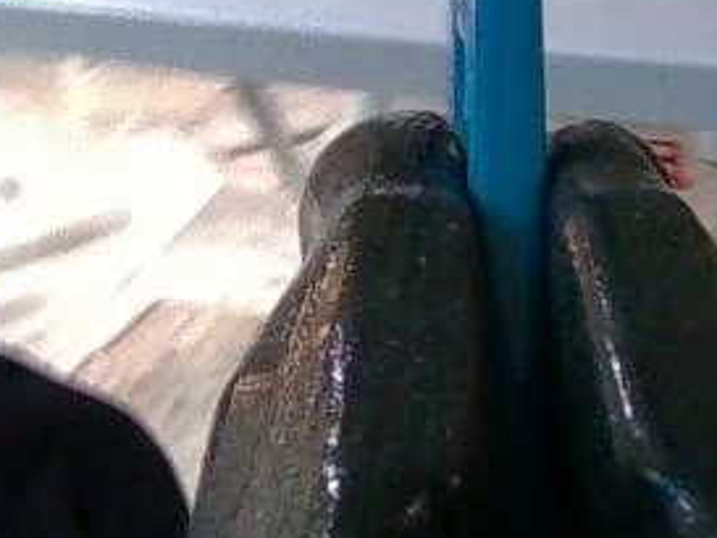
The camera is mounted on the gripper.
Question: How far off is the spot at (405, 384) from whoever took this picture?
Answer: Somewhere near 0.062 meters.

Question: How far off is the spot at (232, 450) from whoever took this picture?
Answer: Somewhere near 0.063 meters.

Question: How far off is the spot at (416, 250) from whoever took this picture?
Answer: Somewhere near 0.071 meters.

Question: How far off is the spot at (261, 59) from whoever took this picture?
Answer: Somewhere near 0.671 meters.

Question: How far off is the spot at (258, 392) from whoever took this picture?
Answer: Somewhere near 0.065 meters.

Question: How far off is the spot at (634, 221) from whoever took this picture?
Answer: Somewhere near 0.073 meters.

